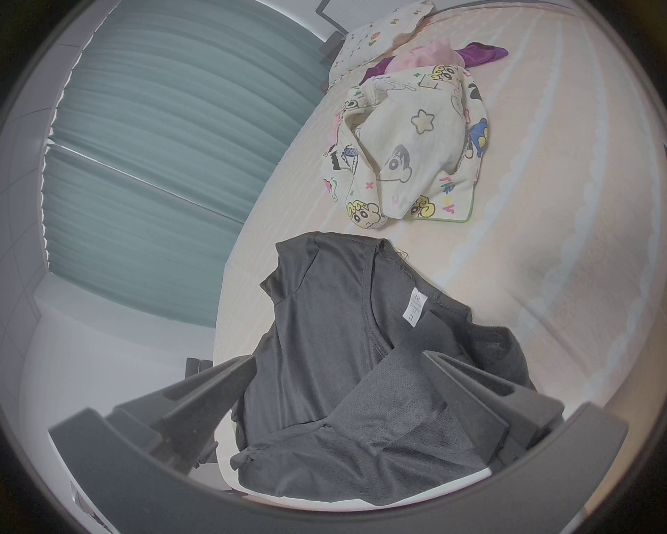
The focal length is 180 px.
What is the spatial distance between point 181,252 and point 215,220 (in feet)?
1.74

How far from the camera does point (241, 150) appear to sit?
1.17m

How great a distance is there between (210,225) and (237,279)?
1.05 meters

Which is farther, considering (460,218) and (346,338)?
(346,338)

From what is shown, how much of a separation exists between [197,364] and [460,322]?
256.9 cm

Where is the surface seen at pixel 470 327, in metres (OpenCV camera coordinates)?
(0.099, 0.043, 0.107)

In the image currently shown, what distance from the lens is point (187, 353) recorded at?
173.8 cm

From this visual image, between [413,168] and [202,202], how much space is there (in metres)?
1.71

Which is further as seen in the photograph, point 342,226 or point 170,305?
point 170,305

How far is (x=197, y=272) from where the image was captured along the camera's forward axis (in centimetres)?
166.2

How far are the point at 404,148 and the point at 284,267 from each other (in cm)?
31.5

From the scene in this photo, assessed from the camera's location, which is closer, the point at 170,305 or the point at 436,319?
the point at 436,319

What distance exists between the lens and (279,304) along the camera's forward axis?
13.05 inches

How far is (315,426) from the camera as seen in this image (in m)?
0.18

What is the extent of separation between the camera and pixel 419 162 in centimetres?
13.6

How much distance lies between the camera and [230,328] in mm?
642

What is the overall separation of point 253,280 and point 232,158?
122.2 centimetres

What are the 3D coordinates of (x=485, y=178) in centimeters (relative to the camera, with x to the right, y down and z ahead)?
(15.1, -8.8, 13.4)

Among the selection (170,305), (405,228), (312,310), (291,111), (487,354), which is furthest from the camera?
(170,305)

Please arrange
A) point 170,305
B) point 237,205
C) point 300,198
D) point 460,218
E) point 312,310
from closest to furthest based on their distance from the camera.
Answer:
point 460,218, point 312,310, point 300,198, point 237,205, point 170,305

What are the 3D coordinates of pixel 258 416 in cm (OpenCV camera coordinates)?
(-15.4, 30.7, 29.0)

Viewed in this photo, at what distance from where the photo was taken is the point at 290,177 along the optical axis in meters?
0.64

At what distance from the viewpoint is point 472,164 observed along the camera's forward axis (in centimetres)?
12.9
